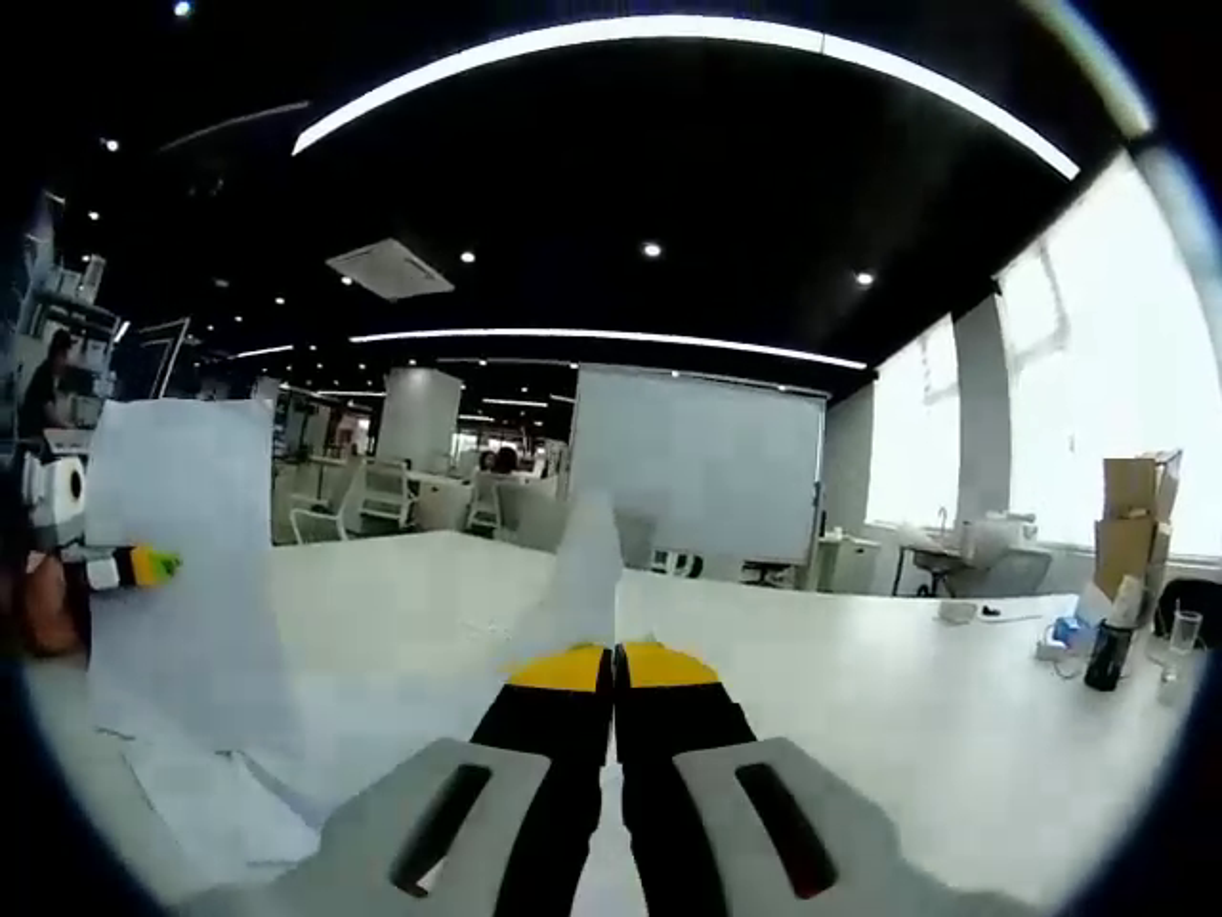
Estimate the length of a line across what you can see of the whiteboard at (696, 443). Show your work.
Actual size ≈ 59.3 cm
Edge pixels: (682, 549), (705, 380)
Apparent size = √((705 − 682)² + (549 − 380)²) = 171 px
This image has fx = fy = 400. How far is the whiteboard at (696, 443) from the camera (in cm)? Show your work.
Distance = focal length × actual size ÷ apparent size = 400 × 59.3 ÷ 171 = 138.7 cm
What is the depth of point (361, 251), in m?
2.495
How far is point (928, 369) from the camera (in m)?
2.777
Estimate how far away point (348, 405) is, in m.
4.699
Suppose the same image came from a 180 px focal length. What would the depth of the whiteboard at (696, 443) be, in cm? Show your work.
Distance = focal length × actual size ÷ apparent size = 180 × 59.3 ÷ 171 = 62.4 cm
